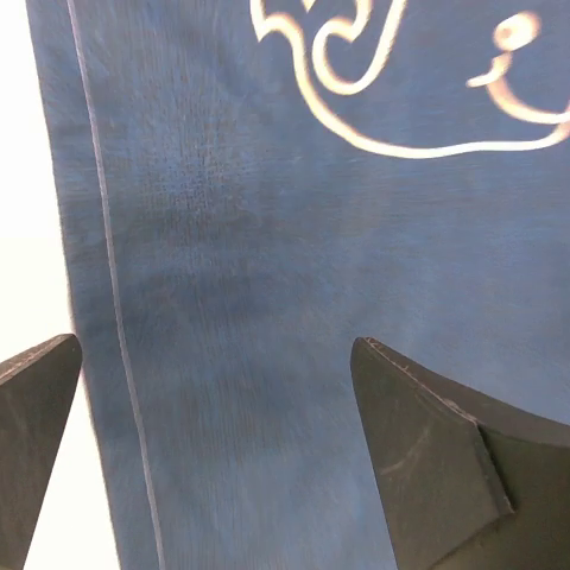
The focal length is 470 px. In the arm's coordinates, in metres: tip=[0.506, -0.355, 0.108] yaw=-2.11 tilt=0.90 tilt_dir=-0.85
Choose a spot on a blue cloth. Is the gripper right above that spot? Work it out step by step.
Blue cloth: at (265, 242)
Going straight down, the gripper lands at: (166, 323)
Offset right in the picture ≈ 0.047 m
Offset up in the picture ≈ 0.039 m
Picture right, in the arm's axes = (cos(yaw), sin(yaw)) = (cos(-2.11), sin(-2.11)) = (-0.513, -0.858)
Picture up, in the arm's axes = (-sin(yaw), cos(yaw)) = (0.858, -0.513)
Move = offset right × picture right + offset up × picture up = 0.047 × (-0.513, -0.858) + 0.039 × (0.858, -0.513) = (0.009, -0.060) m
New position = tip + move = (0.506, -0.355) + (0.009, -0.060) = (0.515, -0.415) m
Distance to move = √(0.009² + (-0.060)²) = 0.061 m
Lined up (within 0.02 m)? 0.061 ≥ 0.02, so no
